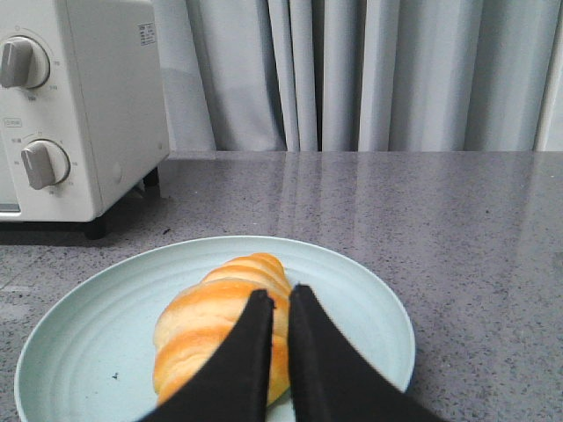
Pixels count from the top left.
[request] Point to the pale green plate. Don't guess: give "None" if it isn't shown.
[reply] x=80, y=352
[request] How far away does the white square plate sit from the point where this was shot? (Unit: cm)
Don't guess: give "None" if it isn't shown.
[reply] None
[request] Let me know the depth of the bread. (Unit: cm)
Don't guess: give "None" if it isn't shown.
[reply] 20.4 cm
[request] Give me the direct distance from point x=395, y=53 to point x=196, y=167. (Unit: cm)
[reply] 34.6 cm
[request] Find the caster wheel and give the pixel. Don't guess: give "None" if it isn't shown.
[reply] None
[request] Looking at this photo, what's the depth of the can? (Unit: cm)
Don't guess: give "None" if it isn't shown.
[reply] None
